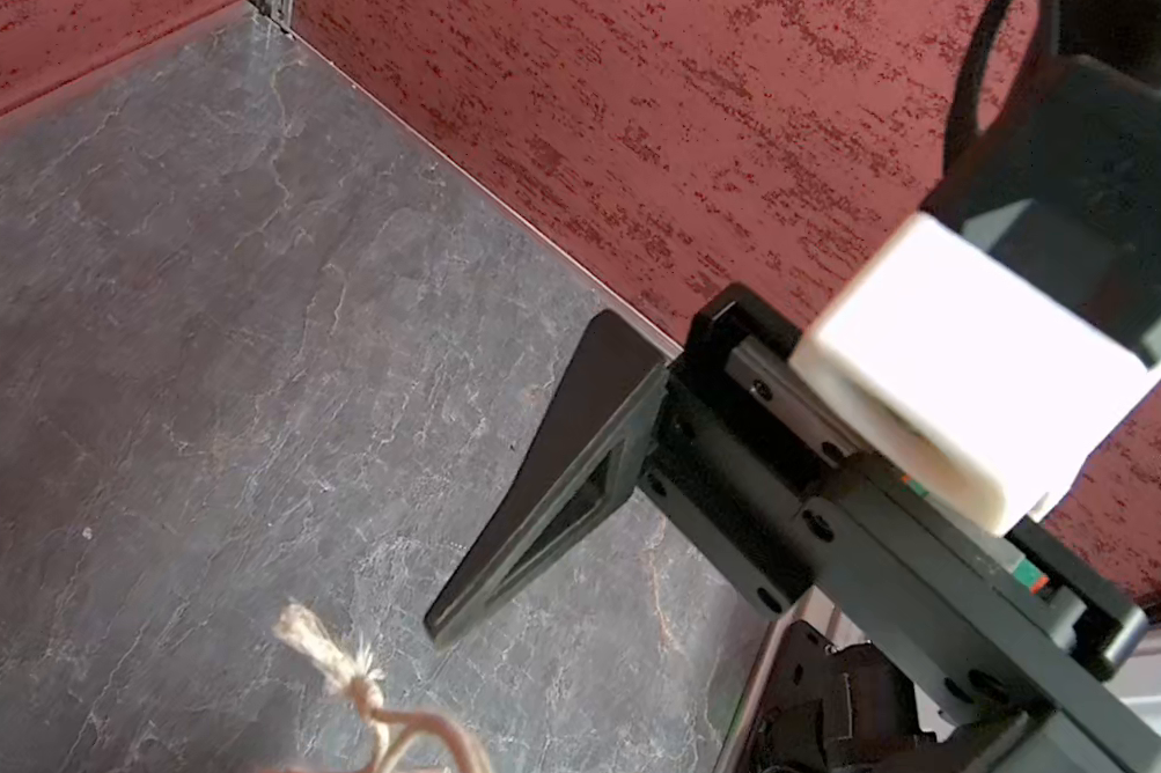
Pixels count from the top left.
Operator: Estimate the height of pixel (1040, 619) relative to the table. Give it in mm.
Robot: 418 millimeters
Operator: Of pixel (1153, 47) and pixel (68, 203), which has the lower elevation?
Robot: pixel (68, 203)
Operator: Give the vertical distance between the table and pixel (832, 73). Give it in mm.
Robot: 248 millimeters
